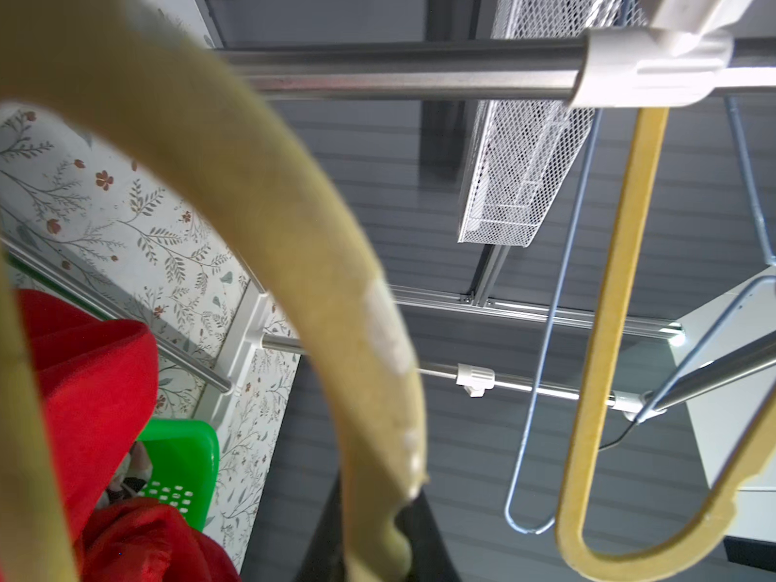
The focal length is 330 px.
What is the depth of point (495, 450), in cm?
72.5
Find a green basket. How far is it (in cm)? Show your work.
Position in the image: (181, 486)
Opposite edges: (152, 473), (216, 475)
Size in the image = sqrt((216 - 152)^2 + (475 - 473)^2) = 64 px
Physical size: about 6.4 cm
Depth = focal length * physical size / size in the image = 330 * 6.4 / 64 = 33.0 cm
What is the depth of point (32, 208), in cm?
24.6
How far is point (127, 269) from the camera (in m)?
0.329
